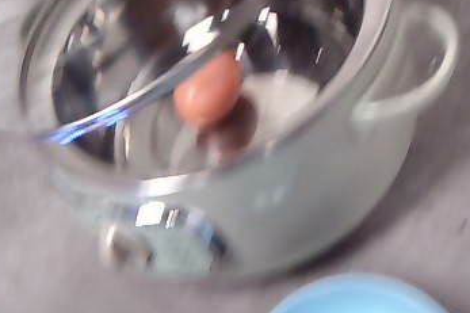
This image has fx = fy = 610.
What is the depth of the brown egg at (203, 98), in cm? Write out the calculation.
True span ≈ 5.3 cm
Edges: (181, 117), (242, 68)
Apparent span = √((242 - 181)² + (117 - 68)²) = 78 px
Distance = focal length · true span / apparent span = 610 · 5.3 / 78 = 41.4 cm
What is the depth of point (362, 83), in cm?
31.2
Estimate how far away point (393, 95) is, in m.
0.326
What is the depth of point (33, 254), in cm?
51.1
